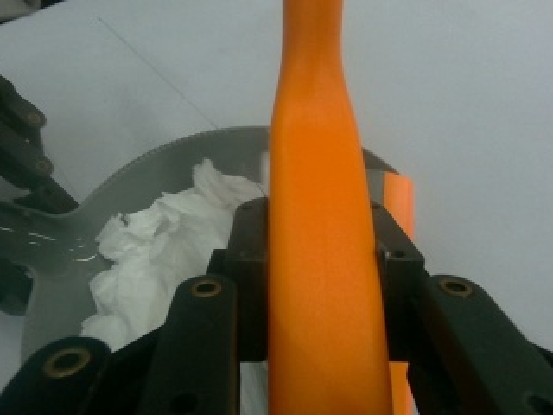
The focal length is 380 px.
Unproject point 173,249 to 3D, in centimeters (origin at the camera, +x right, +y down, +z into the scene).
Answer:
(-4.4, 1.8, 16.0)

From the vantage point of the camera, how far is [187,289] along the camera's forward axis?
71 millimetres

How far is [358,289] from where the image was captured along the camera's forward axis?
0.246 feet

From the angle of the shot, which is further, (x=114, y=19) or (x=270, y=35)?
(x=114, y=19)

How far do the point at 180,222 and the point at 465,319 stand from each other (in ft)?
0.418

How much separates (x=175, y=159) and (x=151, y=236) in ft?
0.125

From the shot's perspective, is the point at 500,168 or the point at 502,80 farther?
the point at 502,80

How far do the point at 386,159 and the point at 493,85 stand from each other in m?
0.100

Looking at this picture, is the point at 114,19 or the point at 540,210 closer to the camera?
the point at 540,210

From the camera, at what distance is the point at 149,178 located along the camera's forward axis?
6.86 inches

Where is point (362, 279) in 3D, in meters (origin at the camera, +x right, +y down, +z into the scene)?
(0.017, 0.014, 0.076)

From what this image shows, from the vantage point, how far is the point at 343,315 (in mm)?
73

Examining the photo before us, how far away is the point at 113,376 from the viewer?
0.059m

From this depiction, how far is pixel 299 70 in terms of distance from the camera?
0.336ft

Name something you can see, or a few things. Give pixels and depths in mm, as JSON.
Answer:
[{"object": "paper", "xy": [159, 241], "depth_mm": 163}]

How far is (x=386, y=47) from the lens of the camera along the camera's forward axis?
0.894 feet

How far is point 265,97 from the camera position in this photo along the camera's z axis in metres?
0.251

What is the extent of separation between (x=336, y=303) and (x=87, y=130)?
0.742ft
